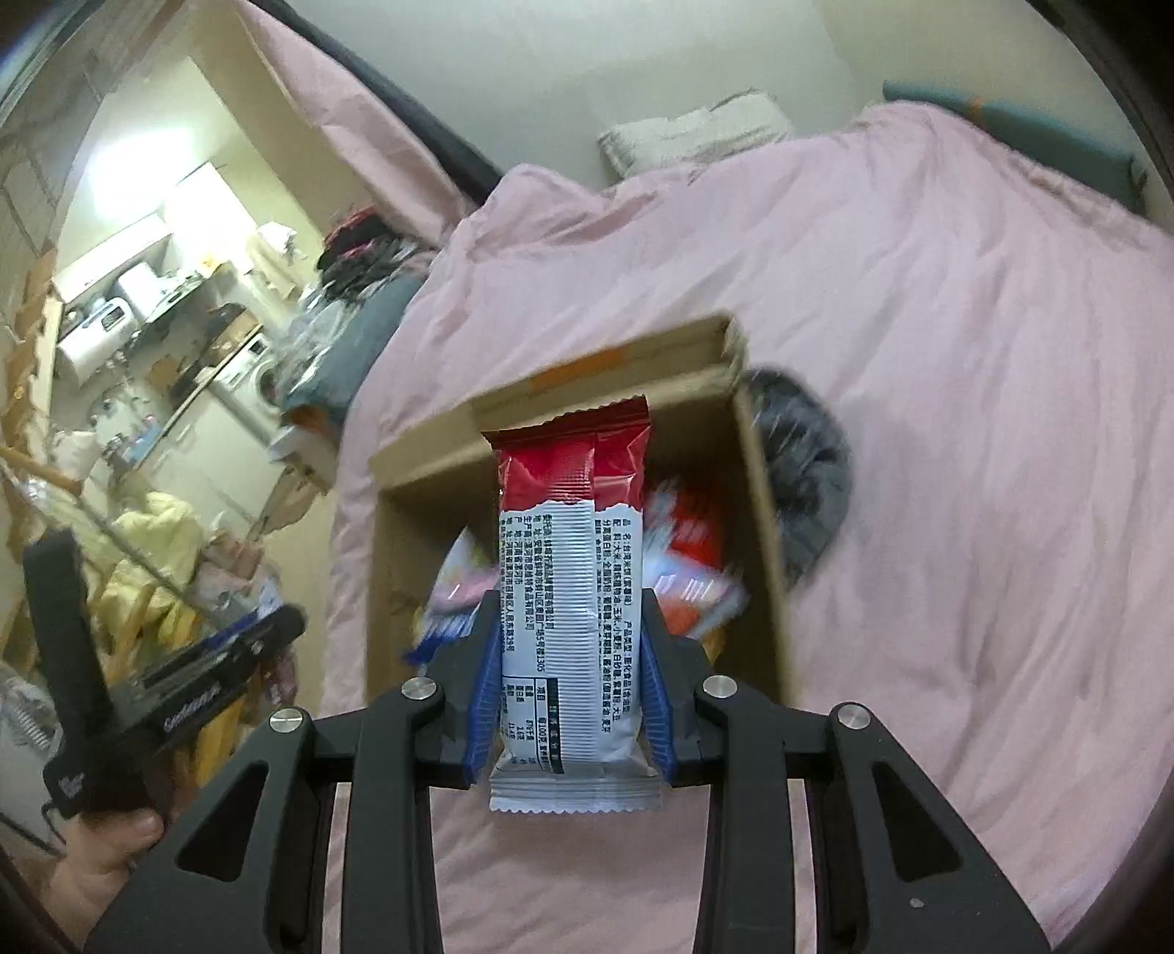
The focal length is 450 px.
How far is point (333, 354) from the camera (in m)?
0.582
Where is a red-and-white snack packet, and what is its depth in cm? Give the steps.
Position in the image: (569, 475)
Edge pixels: (502, 607), (639, 604)
Apparent span = √((639 - 502)² + (607 - 604)²) = 137 px
True span ≈ 3.2 cm
Depth = focal length · true span / apparent span = 450 · 3.2 / 137 = 10.5 cm
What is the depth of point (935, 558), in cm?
22.7
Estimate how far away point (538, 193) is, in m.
0.854
